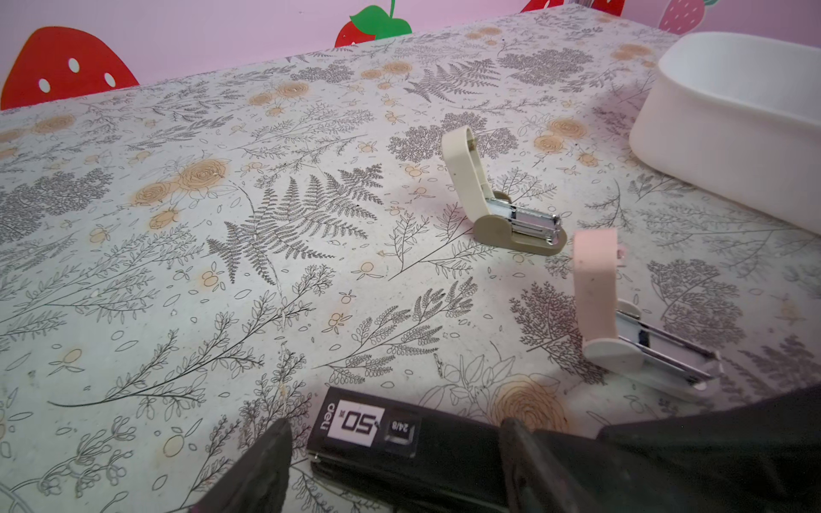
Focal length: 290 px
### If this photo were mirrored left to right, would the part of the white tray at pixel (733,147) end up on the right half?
no

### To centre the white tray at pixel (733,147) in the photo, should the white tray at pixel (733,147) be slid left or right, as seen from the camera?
left

